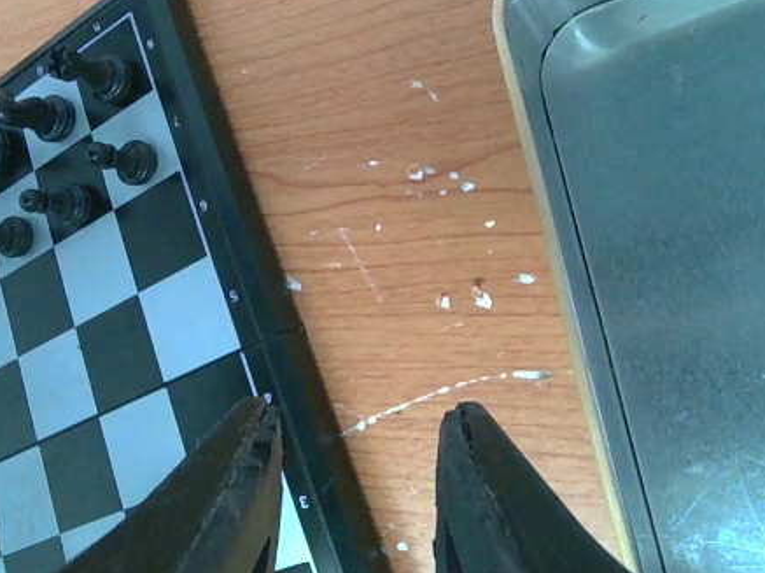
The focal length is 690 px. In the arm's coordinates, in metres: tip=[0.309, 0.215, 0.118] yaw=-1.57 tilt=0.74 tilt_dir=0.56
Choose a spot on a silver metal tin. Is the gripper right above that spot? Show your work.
Silver metal tin: pixel (743, 219)
Spot straight below the gripper: (535, 355)
Error right in the picture: about 0.054 m
Error up in the picture: about 0.035 m
Picture right, in the arm's axes = (cos(yaw), sin(yaw)) = (cos(-1.57), sin(-1.57)) = (0.001, -1.000)
Picture up, in the arm's axes = (-sin(yaw), cos(yaw)) = (1.000, 0.001)
Move = error right * picture right + error up * picture up = 0.054 * (0.001, -1.000) + 0.035 * (1.000, 0.001) = (0.035, -0.054) m
Target = tip + move = (0.309, 0.215) + (0.035, -0.054) = (0.344, 0.161) m
Distance to move = sqrt(0.035^2 + (-0.054)^2) = 0.064 m
Lined up (within 0.02 m)? 0.064 >= 0.02, so no
